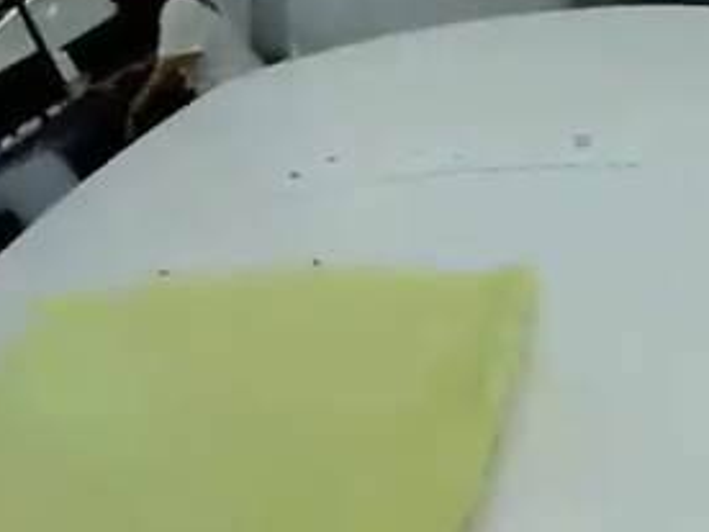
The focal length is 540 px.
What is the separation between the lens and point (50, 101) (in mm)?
2502

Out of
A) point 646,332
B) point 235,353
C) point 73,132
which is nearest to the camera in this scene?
point 646,332

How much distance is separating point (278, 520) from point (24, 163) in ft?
7.423

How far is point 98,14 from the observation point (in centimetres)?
327.7

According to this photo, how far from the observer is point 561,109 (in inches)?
16.08

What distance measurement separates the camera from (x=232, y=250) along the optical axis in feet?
1.200

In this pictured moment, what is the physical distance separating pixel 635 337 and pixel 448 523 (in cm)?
10.7

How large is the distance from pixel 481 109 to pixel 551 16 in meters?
0.453

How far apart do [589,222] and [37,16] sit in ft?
14.665

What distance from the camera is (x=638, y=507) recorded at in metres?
0.137

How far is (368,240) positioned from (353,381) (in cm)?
12.0

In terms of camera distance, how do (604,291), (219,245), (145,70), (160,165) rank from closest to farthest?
(604,291)
(219,245)
(160,165)
(145,70)

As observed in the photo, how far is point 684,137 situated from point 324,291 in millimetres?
270

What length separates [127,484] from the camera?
0.204 m

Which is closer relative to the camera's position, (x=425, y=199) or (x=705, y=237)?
(x=705, y=237)

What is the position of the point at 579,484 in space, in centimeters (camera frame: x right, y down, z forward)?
(7.3, 6.6, 15.1)

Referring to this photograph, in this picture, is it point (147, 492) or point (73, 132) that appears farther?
point (73, 132)

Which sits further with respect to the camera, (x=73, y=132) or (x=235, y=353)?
(x=73, y=132)

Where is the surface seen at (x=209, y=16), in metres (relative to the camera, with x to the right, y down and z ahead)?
(-0.509, -0.951, 1.827)

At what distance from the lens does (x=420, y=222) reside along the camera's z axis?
31.8 centimetres

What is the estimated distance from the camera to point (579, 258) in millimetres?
246

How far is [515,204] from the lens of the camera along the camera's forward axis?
30.4 centimetres

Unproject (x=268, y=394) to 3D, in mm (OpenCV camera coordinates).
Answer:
(-37, 55, 226)
